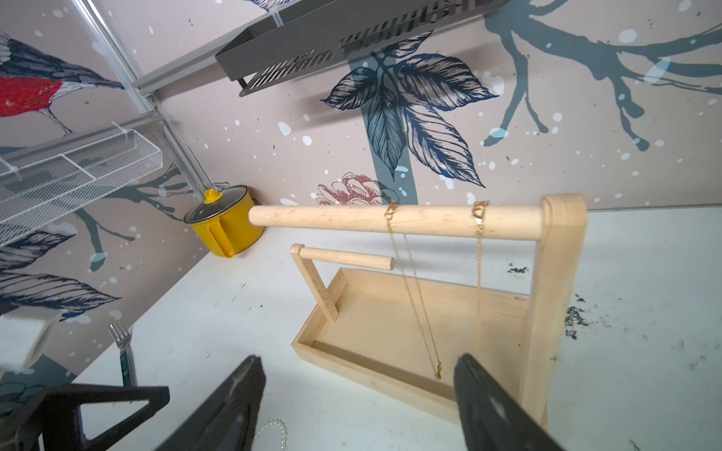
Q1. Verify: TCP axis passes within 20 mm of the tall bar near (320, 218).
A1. No

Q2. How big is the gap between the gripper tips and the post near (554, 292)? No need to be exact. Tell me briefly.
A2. I'd put it at 117 mm.

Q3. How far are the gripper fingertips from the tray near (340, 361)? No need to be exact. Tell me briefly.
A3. Something like 260 mm.

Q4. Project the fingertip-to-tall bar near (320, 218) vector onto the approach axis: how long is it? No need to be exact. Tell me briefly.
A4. 115 mm along the approach axis.

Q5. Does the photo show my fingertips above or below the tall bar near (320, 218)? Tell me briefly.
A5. The fingertips appear below the tall bar near (320, 218) in the photo.

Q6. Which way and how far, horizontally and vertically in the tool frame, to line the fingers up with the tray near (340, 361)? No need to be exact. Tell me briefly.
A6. Move 26 mm to the left and 207 mm down.

